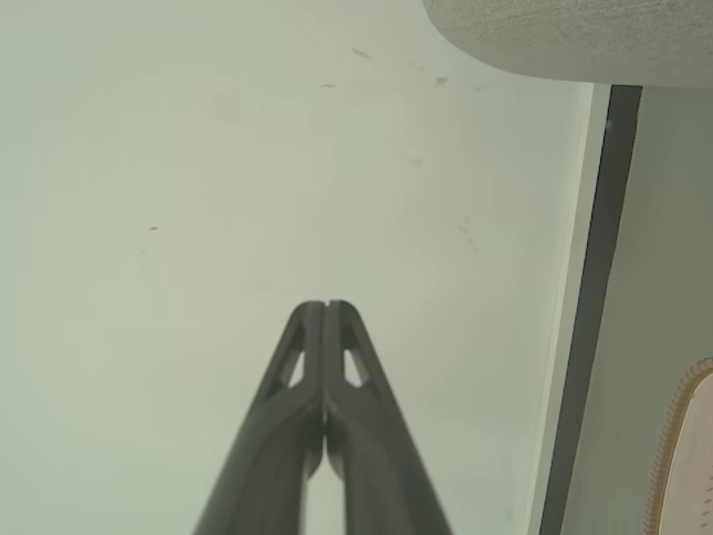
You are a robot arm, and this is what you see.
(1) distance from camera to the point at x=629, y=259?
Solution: Estimated at 78.9 cm.
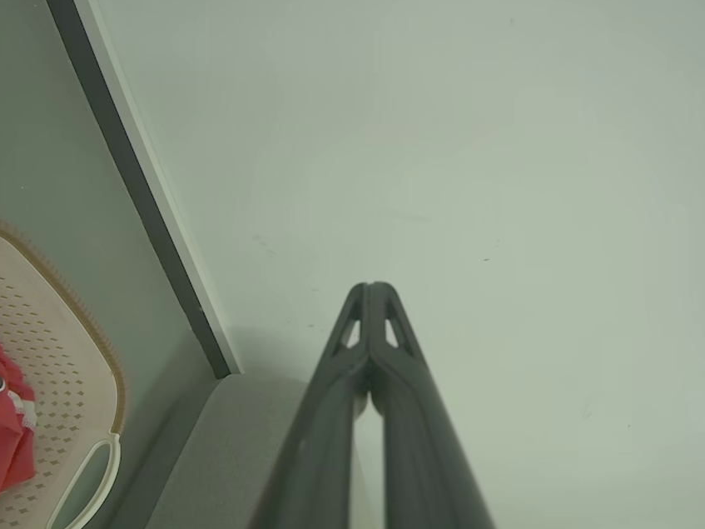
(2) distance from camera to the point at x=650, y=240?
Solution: Estimated at 55.0 cm.
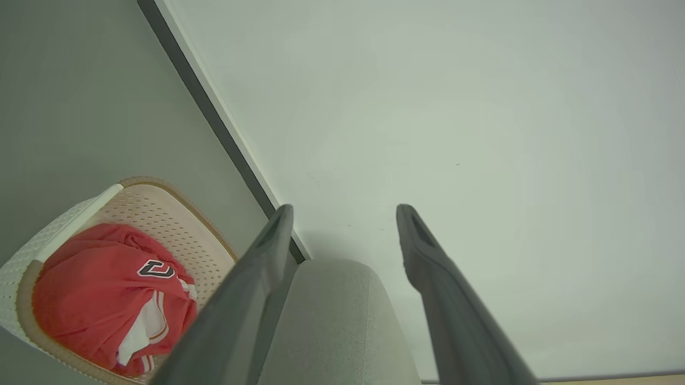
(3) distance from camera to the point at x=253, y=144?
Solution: Estimated at 81.2 cm.
